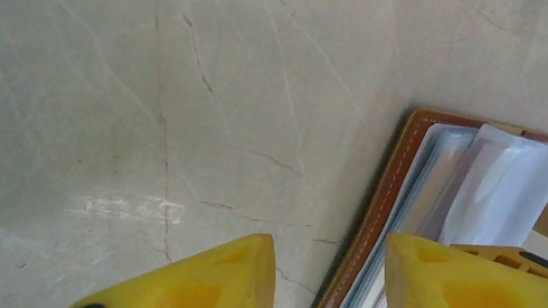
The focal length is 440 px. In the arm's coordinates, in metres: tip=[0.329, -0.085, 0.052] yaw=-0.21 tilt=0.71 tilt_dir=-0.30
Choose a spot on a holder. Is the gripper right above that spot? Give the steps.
Holder: at (383, 213)
Going straight down, the gripper lands at: (242, 175)
Error right in the picture: about 0.048 m
Error up in the picture: about -0.038 m
Picture right, in the arm's axes = (cos(yaw), sin(yaw)) = (cos(-0.21), sin(-0.21)) = (0.978, -0.208)
Picture up, in the arm's axes = (-sin(yaw), cos(yaw)) = (0.208, 0.978)
Move = error right * picture right + error up * picture up = 0.048 * (0.978, -0.208) + (-0.038) * (0.208, 0.978) = (0.039, -0.047) m
Goal = tip + move = (0.329, -0.085) + (0.039, -0.047) = (0.368, -0.132) m
Length of the move = sqrt(0.039^2 + (-0.047)^2) = 0.061 m
Lined up (within 0.02 m)? 0.061 >= 0.02, so no
